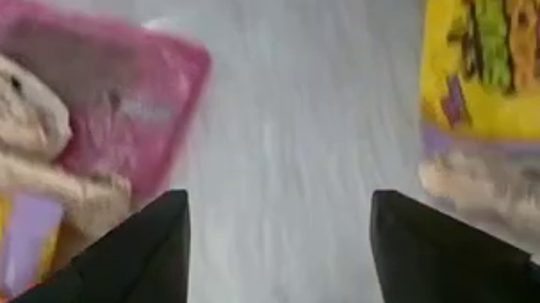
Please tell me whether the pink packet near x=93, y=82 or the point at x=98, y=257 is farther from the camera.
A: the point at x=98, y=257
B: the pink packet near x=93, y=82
B
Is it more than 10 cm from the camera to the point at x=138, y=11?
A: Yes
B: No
A
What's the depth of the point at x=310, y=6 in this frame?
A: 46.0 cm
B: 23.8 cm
B
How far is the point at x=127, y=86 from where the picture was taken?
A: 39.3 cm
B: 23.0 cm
B
